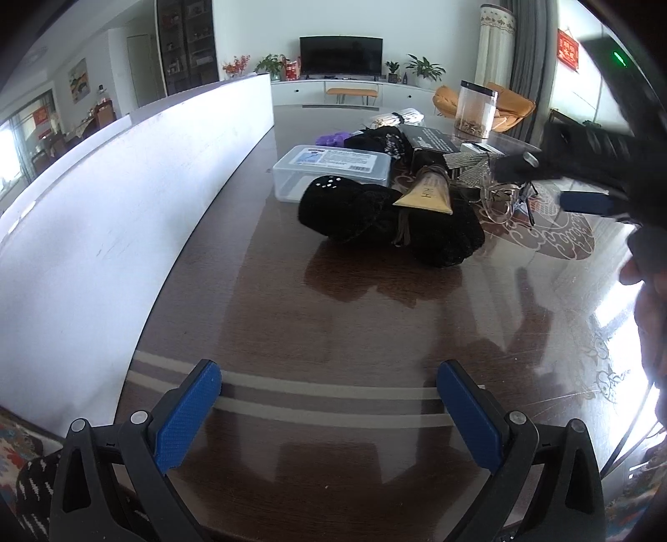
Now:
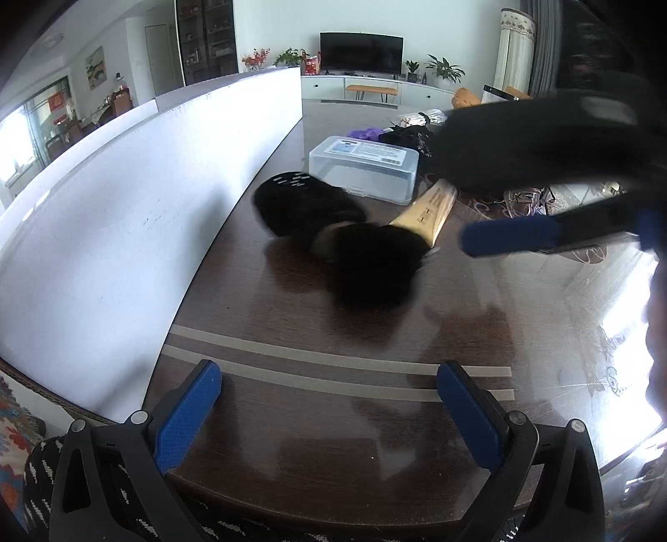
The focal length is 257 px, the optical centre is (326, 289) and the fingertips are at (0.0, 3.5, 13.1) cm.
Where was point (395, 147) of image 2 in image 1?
[364, 152]
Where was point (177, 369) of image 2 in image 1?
[143, 396]
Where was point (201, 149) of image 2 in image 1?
[169, 163]
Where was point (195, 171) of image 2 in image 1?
[161, 187]
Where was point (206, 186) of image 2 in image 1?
[170, 203]
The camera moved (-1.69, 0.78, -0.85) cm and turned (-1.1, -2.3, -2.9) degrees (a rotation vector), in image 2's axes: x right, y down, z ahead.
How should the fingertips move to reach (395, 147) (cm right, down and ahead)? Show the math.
Match in image 1: (364, 152)
Lens distortion: too large to triangulate
Estimated depth ≈ 20.9 cm
Right of the camera ≈ 6.4 cm
Down from the camera ≈ -13.4 cm
Offset = (right, down, depth) − fingertips = (6.4, -13.4, 20.9) − (0.0, 3.5, 13.1) = (6.4, -16.9, 7.8) cm
Between the fingers? no
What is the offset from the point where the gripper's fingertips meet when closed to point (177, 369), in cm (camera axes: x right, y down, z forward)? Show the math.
Match in image 1: (143, 396)
Lens distortion: too large to triangulate
Estimated depth ≈ 11.7 cm
Right of the camera ≈ -8.0 cm
Down from the camera ≈ 4.3 cm
Offset = (right, down, depth) − fingertips = (-8.0, 4.3, 11.7) − (0.0, 3.5, 13.1) = (-8.0, 0.8, -1.4) cm
Between the fingers? no
